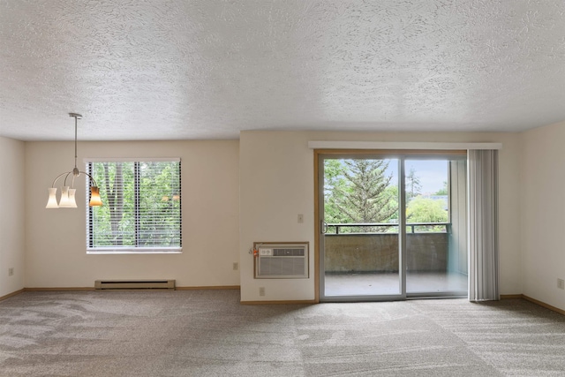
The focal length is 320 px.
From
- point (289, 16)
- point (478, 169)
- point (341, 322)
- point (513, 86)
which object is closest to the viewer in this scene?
point (289, 16)

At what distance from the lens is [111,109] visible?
3.28 meters

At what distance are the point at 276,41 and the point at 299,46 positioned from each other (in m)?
0.15

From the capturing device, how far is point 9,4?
1456 mm

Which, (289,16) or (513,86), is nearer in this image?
(289,16)

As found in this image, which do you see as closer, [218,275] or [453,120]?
[453,120]

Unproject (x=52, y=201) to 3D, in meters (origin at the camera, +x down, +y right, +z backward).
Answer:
(0.14, -2.41, -3.40)

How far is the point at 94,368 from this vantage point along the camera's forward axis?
285 cm

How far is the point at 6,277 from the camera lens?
4.91 metres

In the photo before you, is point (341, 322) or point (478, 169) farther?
point (478, 169)

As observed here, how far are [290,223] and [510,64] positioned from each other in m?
3.07

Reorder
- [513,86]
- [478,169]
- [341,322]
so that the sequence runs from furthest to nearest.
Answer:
[478,169] → [341,322] → [513,86]

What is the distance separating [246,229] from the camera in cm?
453

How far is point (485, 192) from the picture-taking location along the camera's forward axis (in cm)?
464

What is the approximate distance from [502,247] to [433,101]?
2945 mm

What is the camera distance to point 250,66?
7.22 feet

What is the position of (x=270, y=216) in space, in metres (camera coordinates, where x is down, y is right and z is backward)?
(0.40, -0.17, -4.55)

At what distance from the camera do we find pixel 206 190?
17.5ft

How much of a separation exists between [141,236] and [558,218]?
601cm

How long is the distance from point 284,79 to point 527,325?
3905 millimetres

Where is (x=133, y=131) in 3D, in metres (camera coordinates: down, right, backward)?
(-0.80, -2.06, -4.50)

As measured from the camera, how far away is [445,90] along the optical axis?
2748 millimetres

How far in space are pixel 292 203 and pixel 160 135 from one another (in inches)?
88.4
